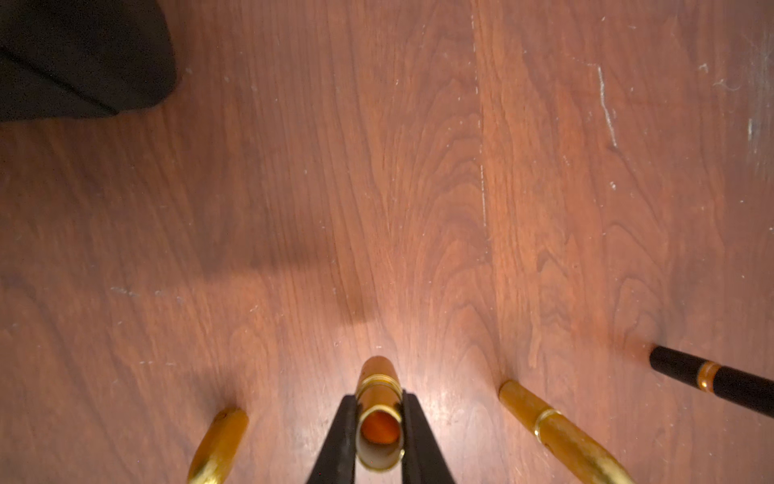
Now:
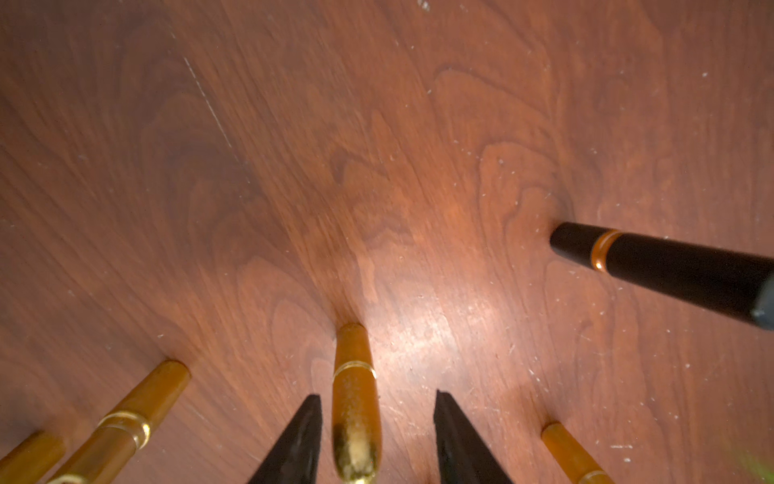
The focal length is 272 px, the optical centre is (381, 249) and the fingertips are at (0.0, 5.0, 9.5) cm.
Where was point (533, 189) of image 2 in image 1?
[646, 316]
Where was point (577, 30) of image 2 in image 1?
[684, 228]
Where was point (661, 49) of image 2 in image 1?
[723, 254]
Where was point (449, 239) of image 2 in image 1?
[591, 334]
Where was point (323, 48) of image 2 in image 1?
[556, 188]
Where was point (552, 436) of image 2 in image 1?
out of view
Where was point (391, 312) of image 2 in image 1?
[541, 379]
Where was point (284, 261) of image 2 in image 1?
[486, 315]
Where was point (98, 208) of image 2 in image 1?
[386, 235]
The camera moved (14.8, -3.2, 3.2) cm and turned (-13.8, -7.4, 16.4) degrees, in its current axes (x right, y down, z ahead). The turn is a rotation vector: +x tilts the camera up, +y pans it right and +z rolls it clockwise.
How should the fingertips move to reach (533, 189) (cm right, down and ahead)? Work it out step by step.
Same point in image 1: (646, 316)
Lens distortion: small
With the camera's turn undone = (646, 316) rotated by (13.8, 7.4, -16.4) degrees = (726, 160)
Shift in x = 726 − 533 = 193 px
Pixels from centre = 726 − 381 = 345 px
Depth = (focal length × move right − pixels from centre × move ahead) / shift = (272 × 14.8 − 345 × 3.2) / 193 = (4025.6 − 1104) / 193 = 2921.6 / 193 = 15.1 cm
Right of the camera ≈ 8.4 cm
Down from the camera ≈ -3.1 cm
From the fingertips = (right, down, depth) − fingertips = (8.4, -3.1, 15.1) − (0.0, 5.0, 9.5) = (8.4, -8.1, 5.6) cm
Between the fingers? no
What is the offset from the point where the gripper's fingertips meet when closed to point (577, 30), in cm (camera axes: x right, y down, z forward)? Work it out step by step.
Same point in image 1: (684, 228)
Lens distortion: small
With the camera's turn undone = (684, 228) rotated by (13.8, 7.4, -16.4) degrees = (781, 30)
Shift in x = 781 − 577 = 204 px
Pixels from centre = 781 − 381 = 400 px
Depth = (focal length × move right − pixels from centre × move ahead) / shift = (272 × 14.8 − 400 × 3.2) / 204 = (4025.6 − 1280) / 204 = 2745.6 / 204 = 13.5 cm
Right of the camera ≈ 9.8 cm
Down from the camera ≈ -10.2 cm
From the fingertips = (right, down, depth) − fingertips = (9.8, -10.2, 13.5) − (0.0, 5.0, 9.5) = (9.8, -15.2, 4.0) cm
Between the fingers? no
